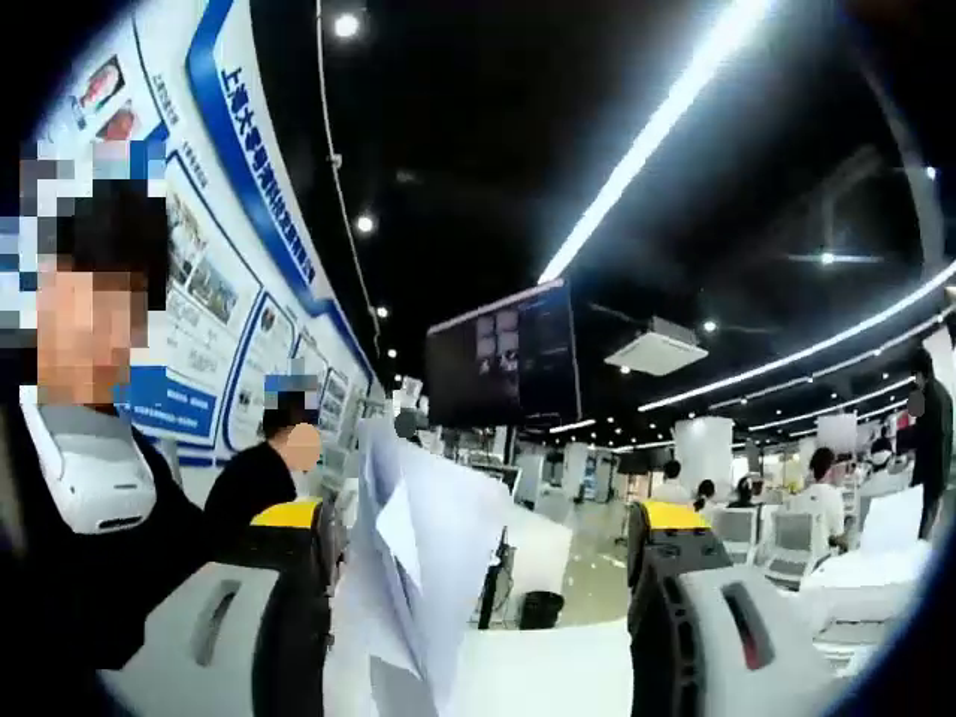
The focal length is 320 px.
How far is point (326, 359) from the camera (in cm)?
325.9
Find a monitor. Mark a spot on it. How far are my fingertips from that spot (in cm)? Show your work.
Where the fingertips would meet: at (505, 491), depth ≈ 12.8 cm
Monitor: at (499, 362), depth ≈ 86.3 cm
Forward = object depth - fingertip depth = 86.3 - 12.8 = 73.5 cm
Right of the fingertips ≈ 4.6 cm
Down from the fingertips ≈ -5.8 cm
Total distance = √(forward² + right² + down²) = √(73.5² + 4.6² + (-5.8)²) = 73.9 cm
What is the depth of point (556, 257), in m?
2.09
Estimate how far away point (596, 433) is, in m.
5.40
